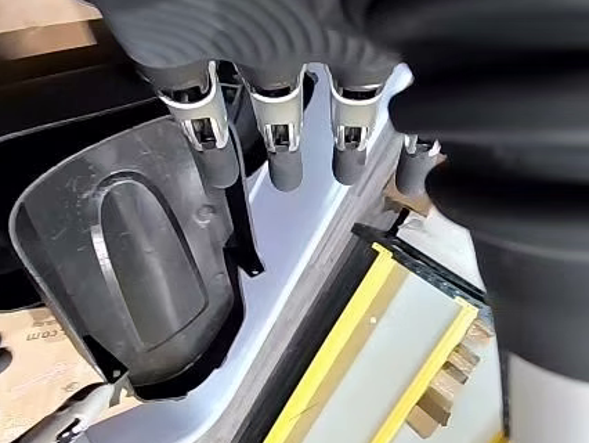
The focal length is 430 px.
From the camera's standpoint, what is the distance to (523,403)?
0.06 meters

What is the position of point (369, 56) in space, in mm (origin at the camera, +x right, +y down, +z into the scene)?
(16, -34, 95)

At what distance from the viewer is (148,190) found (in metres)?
0.33

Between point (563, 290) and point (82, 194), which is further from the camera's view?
point (82, 194)

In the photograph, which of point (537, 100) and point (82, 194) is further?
point (82, 194)

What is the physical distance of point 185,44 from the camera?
0.09 m

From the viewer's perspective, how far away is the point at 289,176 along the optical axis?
0.19 meters

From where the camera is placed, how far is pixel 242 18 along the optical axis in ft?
0.27

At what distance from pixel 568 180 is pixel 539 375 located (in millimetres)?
29

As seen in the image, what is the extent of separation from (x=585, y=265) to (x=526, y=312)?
1.1 centimetres

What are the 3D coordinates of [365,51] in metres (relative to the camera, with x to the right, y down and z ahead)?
(0.014, -0.034, 0.092)

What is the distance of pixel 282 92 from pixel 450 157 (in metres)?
0.09

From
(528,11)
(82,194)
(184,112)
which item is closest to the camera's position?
(528,11)

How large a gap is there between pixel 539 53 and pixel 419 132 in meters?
0.02

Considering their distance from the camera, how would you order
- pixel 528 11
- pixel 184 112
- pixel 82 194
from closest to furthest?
1. pixel 528 11
2. pixel 184 112
3. pixel 82 194

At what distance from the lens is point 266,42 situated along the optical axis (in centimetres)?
8.8

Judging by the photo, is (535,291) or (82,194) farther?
(82,194)

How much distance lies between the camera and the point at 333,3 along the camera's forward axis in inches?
2.65

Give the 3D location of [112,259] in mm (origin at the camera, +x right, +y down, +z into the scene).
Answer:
(-136, 29, 328)

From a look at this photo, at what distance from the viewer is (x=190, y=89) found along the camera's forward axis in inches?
4.88

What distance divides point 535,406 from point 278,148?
12.9 cm

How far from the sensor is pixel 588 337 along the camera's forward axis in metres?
0.05

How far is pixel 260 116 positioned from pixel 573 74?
0.391ft
